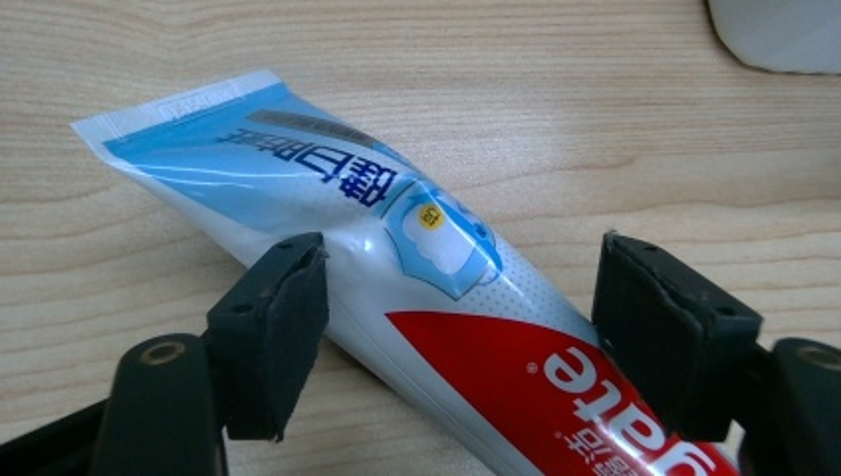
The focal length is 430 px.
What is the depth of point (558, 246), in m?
0.133
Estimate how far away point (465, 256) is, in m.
0.095
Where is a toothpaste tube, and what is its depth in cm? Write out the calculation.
Position in the image: (451, 316)
Endpoints: (357, 357), (471, 214)
Span in the image = √((471 - 357)² + (357 - 214)²) = 183 px
Physical span ≈ 4.1 cm
Depth = focal length × physical span / span in the image = 430 × 4.1 / 183 = 9.6 cm
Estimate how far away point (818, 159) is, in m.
0.154
